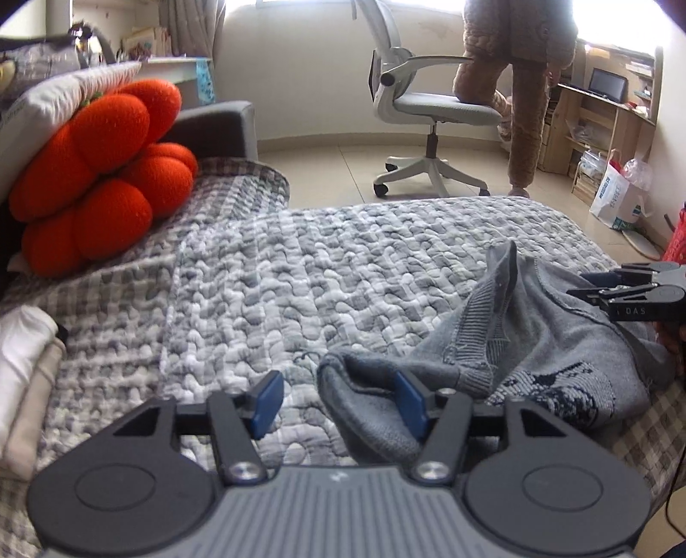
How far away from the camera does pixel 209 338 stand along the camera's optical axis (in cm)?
25.9

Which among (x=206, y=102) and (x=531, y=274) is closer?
(x=531, y=274)

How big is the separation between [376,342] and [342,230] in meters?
0.17

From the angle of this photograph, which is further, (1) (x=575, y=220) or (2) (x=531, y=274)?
(1) (x=575, y=220)

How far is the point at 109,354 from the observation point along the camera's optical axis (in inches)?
10.25

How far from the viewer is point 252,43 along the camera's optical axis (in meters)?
1.48

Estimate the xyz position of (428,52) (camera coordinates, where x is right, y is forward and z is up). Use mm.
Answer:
(598, 1599, 1669)

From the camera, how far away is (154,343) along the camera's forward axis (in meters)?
0.27

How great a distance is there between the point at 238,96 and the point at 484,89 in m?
1.49

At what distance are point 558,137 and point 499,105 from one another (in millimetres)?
939

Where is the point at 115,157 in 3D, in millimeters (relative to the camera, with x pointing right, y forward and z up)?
(-323, 346, 209)

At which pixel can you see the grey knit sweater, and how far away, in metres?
[536, 344], 0.230 metres

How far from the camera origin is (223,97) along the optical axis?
168.8cm

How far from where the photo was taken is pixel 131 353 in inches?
10.31

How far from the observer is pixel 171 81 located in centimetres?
102.7

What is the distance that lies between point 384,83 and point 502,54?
2.002 feet

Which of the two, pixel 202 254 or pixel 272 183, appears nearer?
pixel 202 254

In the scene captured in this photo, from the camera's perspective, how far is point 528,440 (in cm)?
6.3
